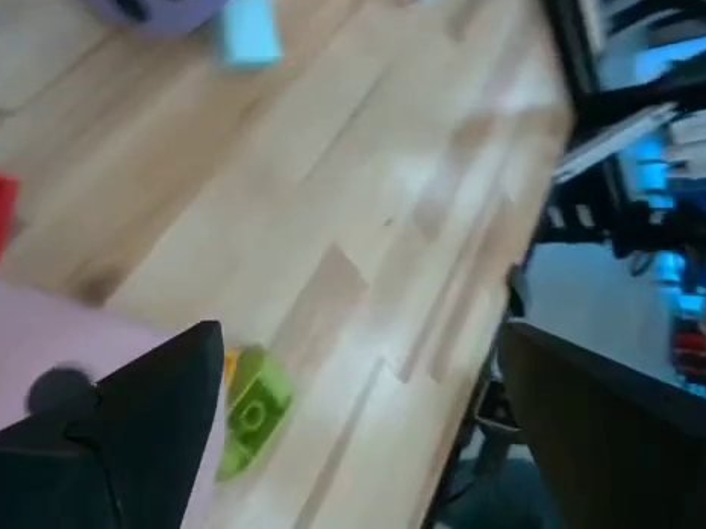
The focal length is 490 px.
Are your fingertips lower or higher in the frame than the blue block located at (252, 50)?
lower
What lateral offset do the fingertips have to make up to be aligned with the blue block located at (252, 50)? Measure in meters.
0.047 to the left
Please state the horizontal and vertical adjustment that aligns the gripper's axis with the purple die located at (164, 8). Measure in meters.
0.071 to the left, then 0.082 up
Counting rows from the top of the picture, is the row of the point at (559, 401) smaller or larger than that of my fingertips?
larger
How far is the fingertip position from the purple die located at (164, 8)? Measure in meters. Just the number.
0.154
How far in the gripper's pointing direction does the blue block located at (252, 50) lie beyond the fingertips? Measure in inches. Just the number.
6.7
